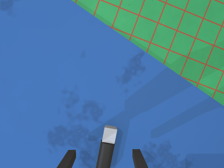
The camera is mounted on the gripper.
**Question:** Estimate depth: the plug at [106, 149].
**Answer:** 0.159 m

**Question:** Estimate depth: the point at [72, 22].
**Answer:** 0.160 m

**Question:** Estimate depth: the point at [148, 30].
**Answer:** 0.165 m

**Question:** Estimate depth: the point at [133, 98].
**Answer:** 0.168 m

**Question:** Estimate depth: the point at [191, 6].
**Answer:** 0.164 m

